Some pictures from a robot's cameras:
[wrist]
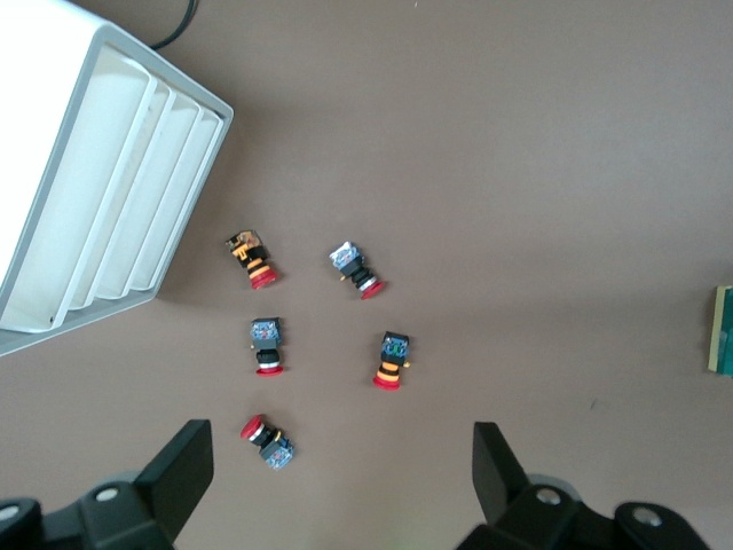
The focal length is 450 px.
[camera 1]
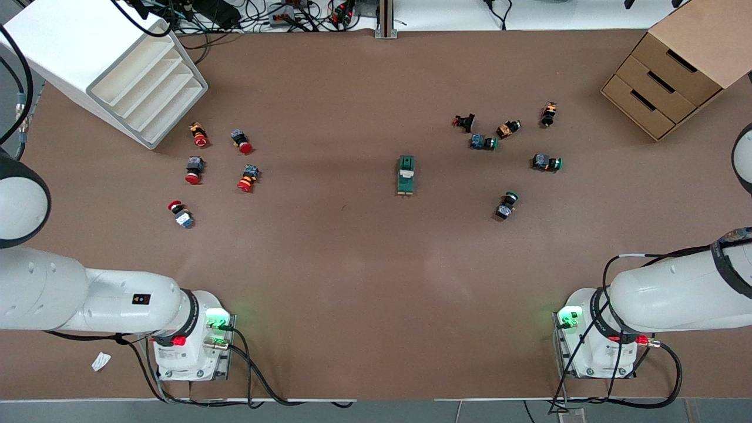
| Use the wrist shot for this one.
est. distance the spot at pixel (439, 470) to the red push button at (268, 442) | 25.6 cm |
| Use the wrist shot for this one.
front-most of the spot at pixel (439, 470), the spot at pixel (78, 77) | the spot at pixel (78, 77) |
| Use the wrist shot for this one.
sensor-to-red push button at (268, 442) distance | 63.9 cm |
